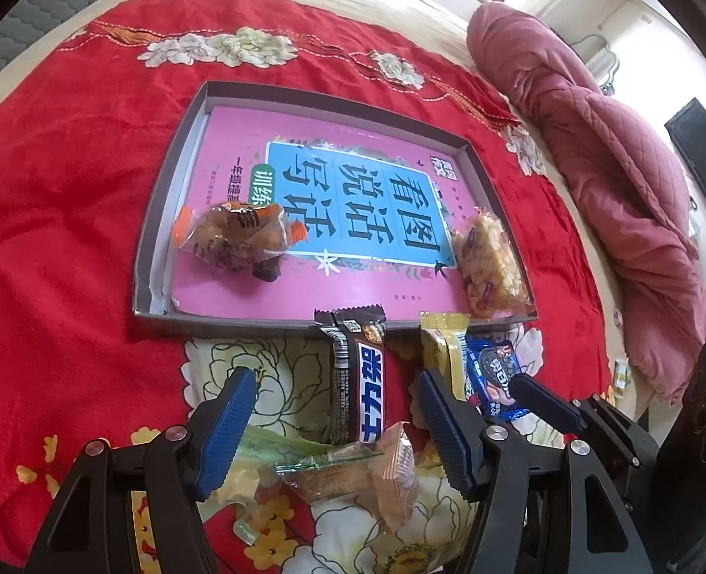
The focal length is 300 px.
Query: Looking at this photo, what's the depth of the spot at (224, 129) in cm?
Result: 22.6 cm
Query: Please report the distance between the lens and the spot at (193, 247). Use cm.
Result: 14.0 cm
Query: Could you check if the spot at (421, 114) is closer to the camera than 81 cm?
Result: yes
Query: distance from camera to the spot at (500, 155) in cm?
Result: 39.8 cm
